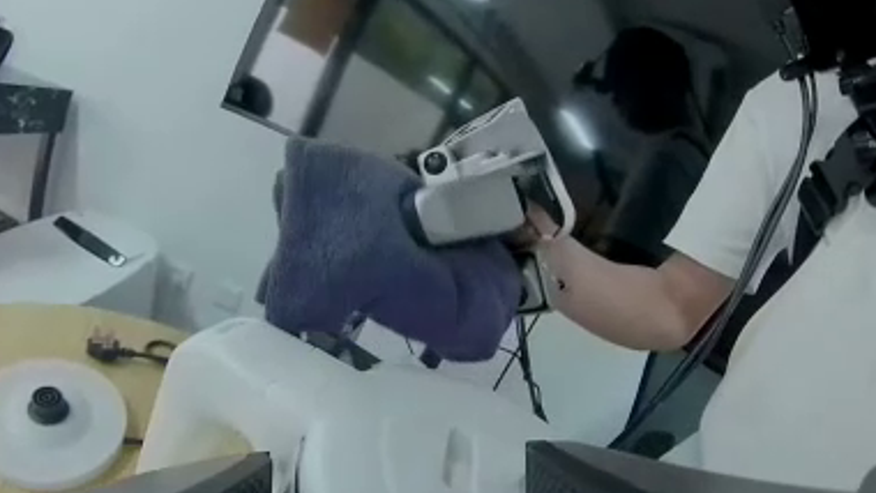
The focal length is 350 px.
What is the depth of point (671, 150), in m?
0.443
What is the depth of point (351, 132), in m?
0.625
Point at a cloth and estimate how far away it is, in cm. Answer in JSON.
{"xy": [346, 256], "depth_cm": 11.7}
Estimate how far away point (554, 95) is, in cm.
49.7
